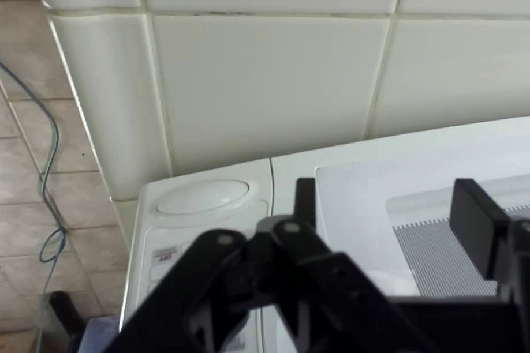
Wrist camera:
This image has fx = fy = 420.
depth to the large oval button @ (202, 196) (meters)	0.289
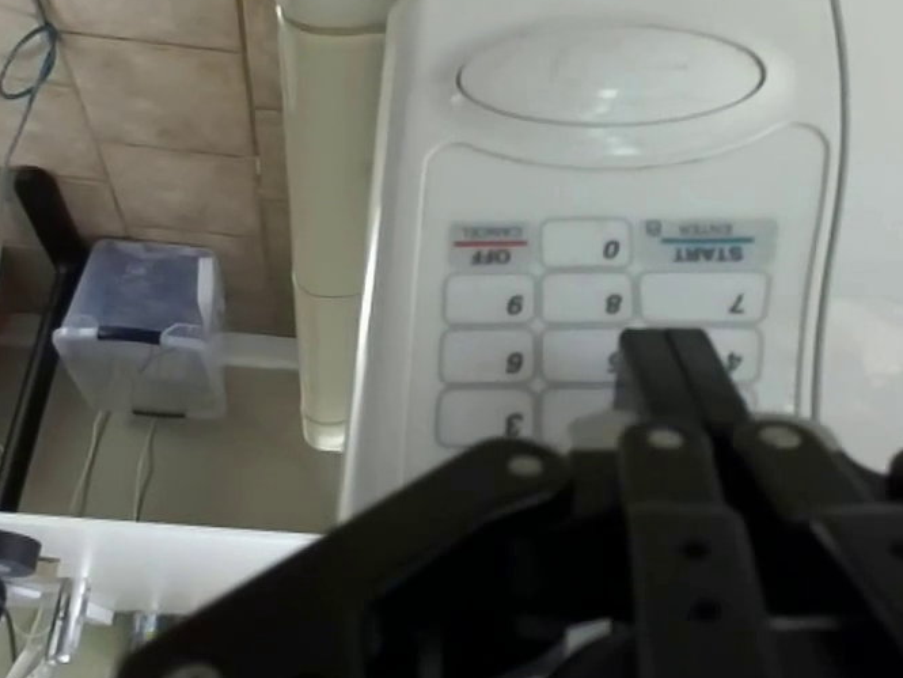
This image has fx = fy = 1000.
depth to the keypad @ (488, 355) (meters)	0.185
